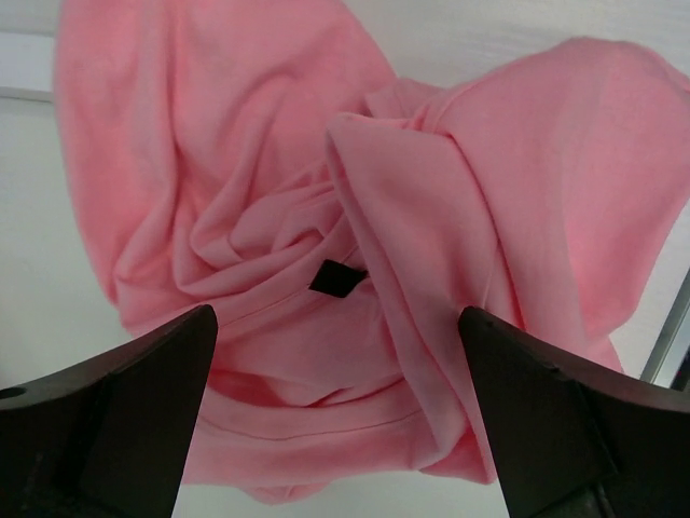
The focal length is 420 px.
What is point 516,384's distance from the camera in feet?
0.339

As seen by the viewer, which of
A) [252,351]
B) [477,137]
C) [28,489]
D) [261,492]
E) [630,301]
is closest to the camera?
[28,489]

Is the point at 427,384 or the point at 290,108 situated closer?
the point at 427,384

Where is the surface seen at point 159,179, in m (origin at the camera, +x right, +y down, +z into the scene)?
(-0.096, -0.043, 0.215)

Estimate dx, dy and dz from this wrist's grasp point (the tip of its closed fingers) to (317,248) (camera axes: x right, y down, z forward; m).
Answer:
(-0.011, -0.026, 0.036)

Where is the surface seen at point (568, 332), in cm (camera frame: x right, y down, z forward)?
(7.7, 2.4, 14.5)

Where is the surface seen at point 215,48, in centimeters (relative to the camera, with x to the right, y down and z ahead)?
(-6.3, -10.2, 19.8)

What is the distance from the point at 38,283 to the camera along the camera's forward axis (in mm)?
271

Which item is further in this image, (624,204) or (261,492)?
(261,492)

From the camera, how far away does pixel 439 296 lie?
0.146 metres

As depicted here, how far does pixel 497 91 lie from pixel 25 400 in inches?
6.07

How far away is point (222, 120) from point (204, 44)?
37 millimetres

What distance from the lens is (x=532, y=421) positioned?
9.5 centimetres

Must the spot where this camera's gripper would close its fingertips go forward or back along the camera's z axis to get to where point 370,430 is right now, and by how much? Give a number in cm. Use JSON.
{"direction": "forward", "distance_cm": 3.8}

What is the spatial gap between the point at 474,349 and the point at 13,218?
0.959 ft

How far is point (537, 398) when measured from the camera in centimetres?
9.3

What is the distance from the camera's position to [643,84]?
0.147 metres

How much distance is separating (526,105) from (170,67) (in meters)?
0.162

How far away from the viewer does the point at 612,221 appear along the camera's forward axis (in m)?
0.158

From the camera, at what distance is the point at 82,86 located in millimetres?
202

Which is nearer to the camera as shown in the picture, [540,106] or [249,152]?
[540,106]

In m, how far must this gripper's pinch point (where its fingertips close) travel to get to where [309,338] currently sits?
0.046

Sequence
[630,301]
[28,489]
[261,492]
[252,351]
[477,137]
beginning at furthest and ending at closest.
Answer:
1. [261,492]
2. [252,351]
3. [630,301]
4. [477,137]
5. [28,489]

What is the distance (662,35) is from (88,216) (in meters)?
0.286

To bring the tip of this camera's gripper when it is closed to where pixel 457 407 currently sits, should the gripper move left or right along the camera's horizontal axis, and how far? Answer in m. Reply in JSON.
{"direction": "right", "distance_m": 0.043}

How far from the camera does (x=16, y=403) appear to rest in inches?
2.52

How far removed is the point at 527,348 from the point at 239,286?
140 millimetres
